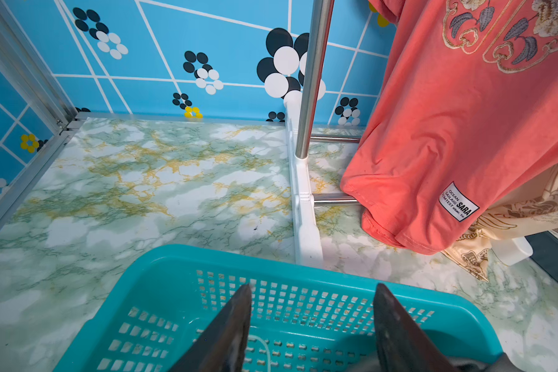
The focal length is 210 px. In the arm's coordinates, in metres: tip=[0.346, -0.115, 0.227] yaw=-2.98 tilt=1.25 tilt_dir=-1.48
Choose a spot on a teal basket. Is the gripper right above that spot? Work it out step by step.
Teal basket: pixel (154, 263)
Where the gripper would land: (272, 354)
Offset right in the picture ~ -0.121 m
Offset up in the picture ~ 0.048 m
Picture right, in the arm's axes = (cos(yaw), sin(yaw)) = (cos(-2.98), sin(-2.98)) = (-0.987, -0.161)
Picture up, in the arm's axes = (-sin(yaw), cos(yaw)) = (0.161, -0.987)
Move = offset right * picture right + offset up * picture up = -0.121 * (-0.987, -0.161) + 0.048 * (0.161, -0.987) = (0.127, -0.028) m
Target = tip + move = (0.346, -0.115) + (0.127, -0.028) = (0.473, -0.143) m
Distance to move = sqrt(0.127**2 + (-0.028)**2) = 0.130 m
Lined up (within 0.02 m)? 0.130 >= 0.02, so no
